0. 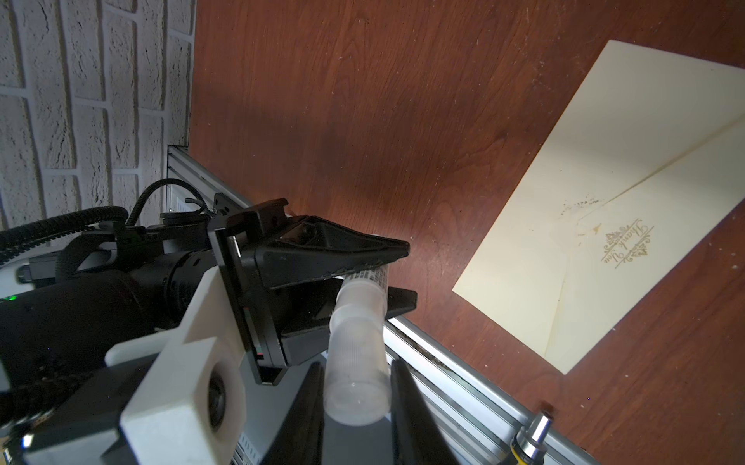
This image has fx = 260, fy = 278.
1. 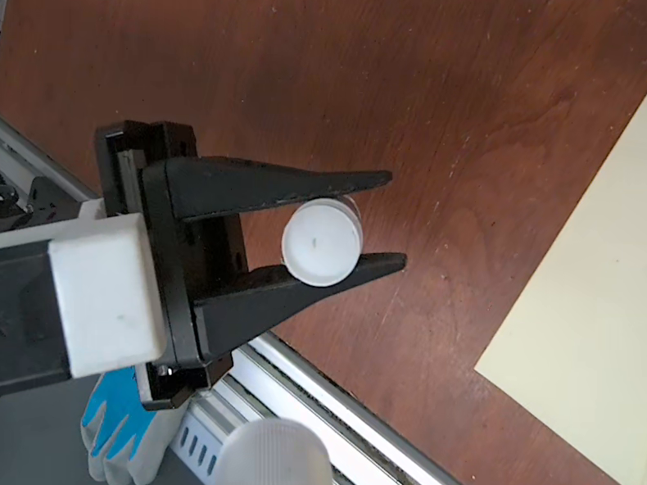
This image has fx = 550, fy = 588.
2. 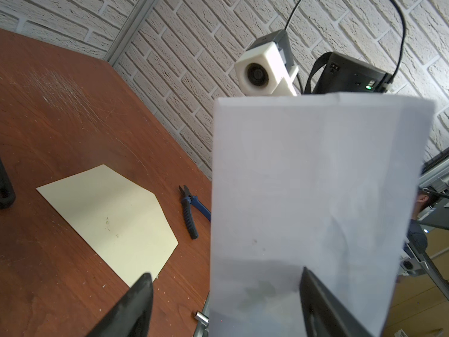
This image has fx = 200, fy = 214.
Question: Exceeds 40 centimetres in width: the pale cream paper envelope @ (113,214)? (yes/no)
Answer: No

